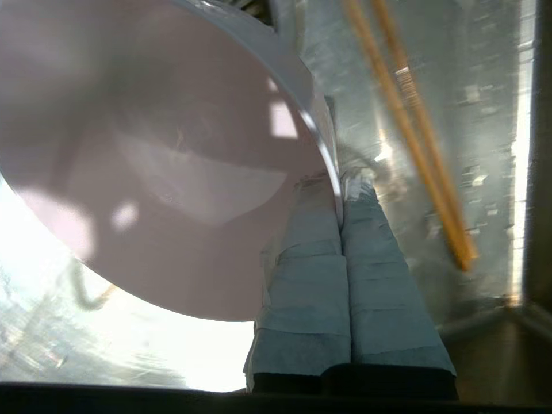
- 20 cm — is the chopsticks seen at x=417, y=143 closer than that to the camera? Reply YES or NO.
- NO
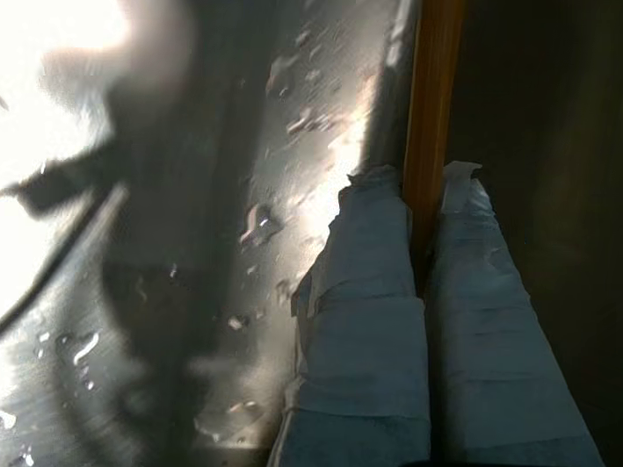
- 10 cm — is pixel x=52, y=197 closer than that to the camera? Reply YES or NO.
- NO
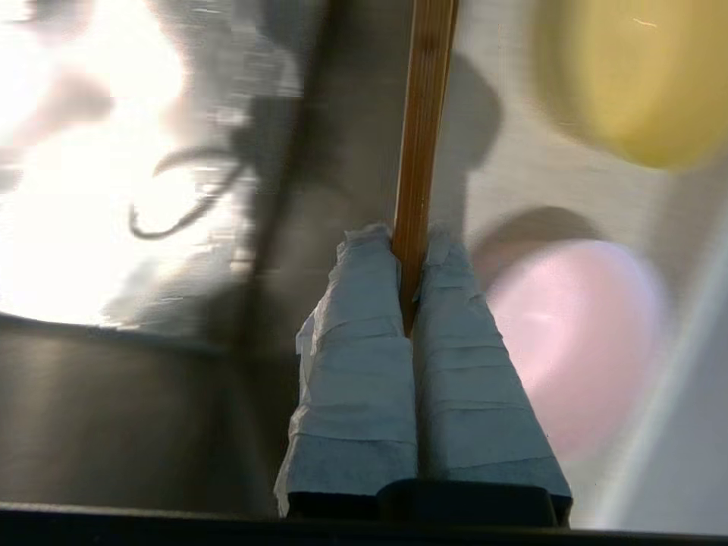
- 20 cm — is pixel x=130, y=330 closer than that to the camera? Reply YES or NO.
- NO
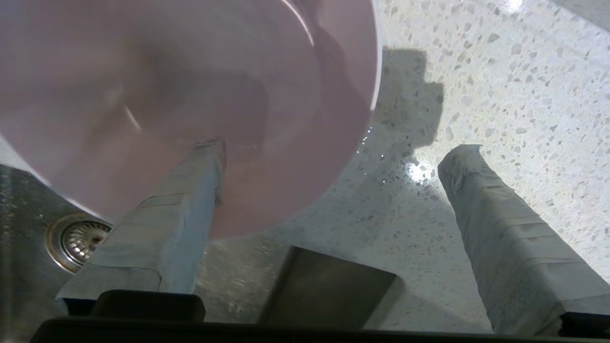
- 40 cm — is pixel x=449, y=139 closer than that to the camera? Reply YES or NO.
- YES
